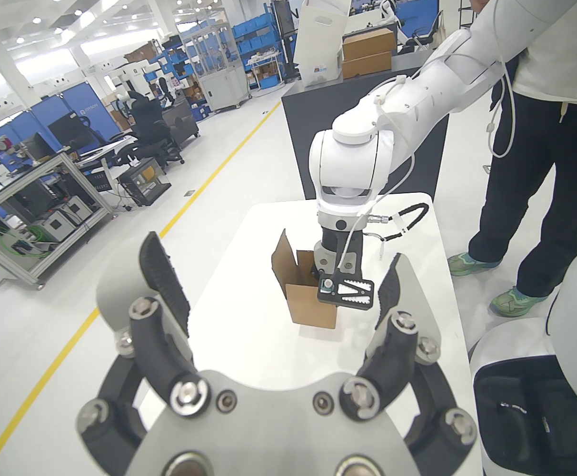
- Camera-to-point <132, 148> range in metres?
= 3.36
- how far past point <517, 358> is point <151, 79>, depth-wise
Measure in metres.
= 3.46
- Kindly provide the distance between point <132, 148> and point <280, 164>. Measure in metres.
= 2.53
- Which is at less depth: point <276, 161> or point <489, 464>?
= point <489, 464>
